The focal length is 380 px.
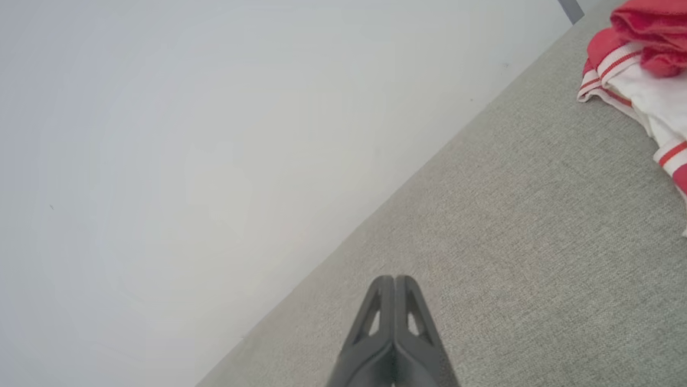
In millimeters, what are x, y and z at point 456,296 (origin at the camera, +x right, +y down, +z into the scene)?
(70, 65, 227)

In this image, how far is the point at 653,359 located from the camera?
0.128m

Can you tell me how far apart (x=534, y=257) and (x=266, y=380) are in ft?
0.948

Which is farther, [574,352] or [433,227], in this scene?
[433,227]

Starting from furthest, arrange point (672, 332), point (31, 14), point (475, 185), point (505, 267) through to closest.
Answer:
point (31, 14) → point (475, 185) → point (505, 267) → point (672, 332)

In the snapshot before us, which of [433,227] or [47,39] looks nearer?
[433,227]

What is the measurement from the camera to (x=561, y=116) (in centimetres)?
25.9

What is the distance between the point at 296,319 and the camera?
40.4cm

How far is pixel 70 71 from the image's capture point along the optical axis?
473mm

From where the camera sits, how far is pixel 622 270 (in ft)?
0.516

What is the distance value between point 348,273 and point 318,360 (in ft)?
0.293

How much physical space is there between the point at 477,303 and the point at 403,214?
0.515 feet

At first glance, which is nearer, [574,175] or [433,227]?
[574,175]

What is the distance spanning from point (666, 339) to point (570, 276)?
0.051m

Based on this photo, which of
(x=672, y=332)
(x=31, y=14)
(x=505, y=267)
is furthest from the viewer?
(x=31, y=14)

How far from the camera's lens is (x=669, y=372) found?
121 mm

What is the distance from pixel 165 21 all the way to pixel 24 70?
17.1cm

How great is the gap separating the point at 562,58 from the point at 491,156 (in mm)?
115

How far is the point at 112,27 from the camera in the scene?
45.9 cm

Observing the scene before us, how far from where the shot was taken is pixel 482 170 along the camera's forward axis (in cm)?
29.7

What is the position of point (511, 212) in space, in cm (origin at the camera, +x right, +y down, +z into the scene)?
(10.9, 1.3, 23.5)

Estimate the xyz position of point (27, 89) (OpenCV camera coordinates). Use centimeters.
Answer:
(-36.5, -12.0, 47.9)

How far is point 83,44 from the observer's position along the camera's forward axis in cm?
46.2
